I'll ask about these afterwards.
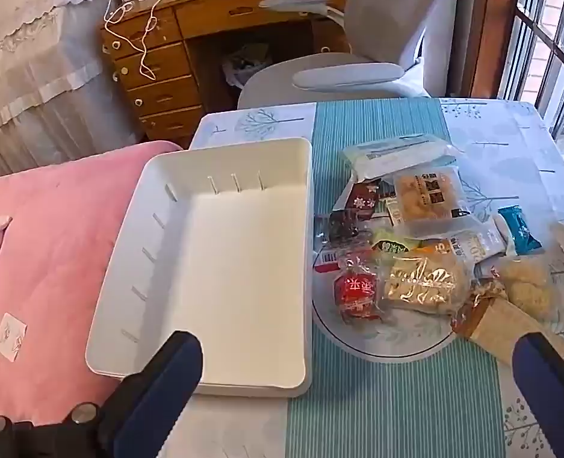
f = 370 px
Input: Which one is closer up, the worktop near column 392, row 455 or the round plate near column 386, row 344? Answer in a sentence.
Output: It looks like the worktop is nearer.
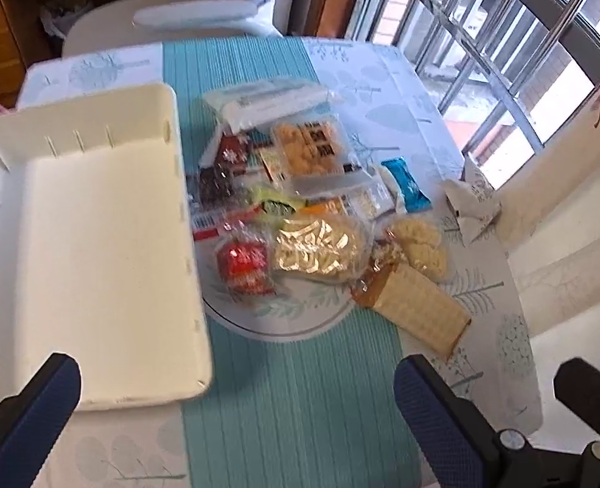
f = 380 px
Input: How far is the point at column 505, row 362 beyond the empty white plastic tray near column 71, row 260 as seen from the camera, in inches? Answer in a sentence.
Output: My estimate is 2.6 inches.
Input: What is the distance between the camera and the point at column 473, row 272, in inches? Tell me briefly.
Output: Looks like 17.5 inches.
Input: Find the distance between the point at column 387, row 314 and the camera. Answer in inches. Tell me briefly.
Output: Around 14.5 inches.
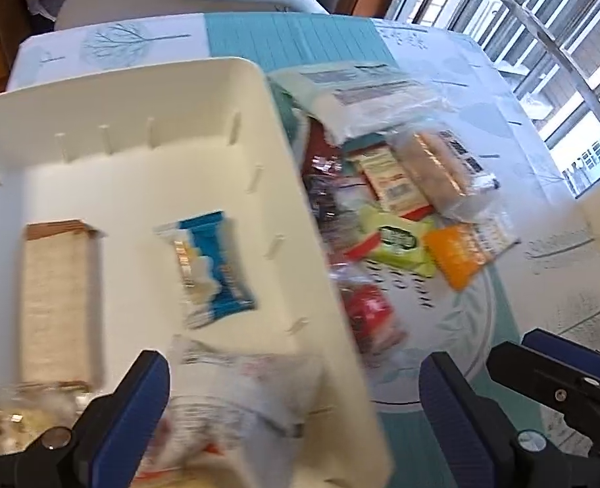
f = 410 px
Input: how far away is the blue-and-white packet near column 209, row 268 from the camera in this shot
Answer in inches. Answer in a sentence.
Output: I'd estimate 10.7 inches.
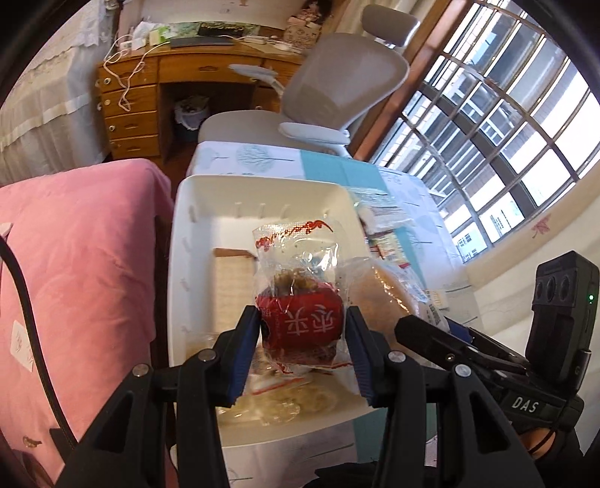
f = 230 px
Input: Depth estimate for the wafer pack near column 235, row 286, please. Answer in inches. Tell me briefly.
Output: Roughly 11.6 inches from the viewpoint.
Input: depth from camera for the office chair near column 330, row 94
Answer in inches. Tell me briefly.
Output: 27.4 inches.
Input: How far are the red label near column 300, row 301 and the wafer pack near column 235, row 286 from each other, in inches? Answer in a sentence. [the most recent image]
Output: That's roughly 8.1 inches.
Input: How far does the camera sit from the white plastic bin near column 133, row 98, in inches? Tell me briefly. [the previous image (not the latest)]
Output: Close to 10.8 inches.
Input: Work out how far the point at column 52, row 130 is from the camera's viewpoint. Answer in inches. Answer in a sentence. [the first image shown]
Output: I'd estimate 57.5 inches.
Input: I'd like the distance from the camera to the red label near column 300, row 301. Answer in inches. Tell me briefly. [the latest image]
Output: About 4.3 inches from the camera.
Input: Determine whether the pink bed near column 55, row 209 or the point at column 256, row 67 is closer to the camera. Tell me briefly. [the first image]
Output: Going with the pink bed near column 55, row 209.
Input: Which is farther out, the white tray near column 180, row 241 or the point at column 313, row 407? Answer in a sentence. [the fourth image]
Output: The more distant is the white tray near column 180, row 241.
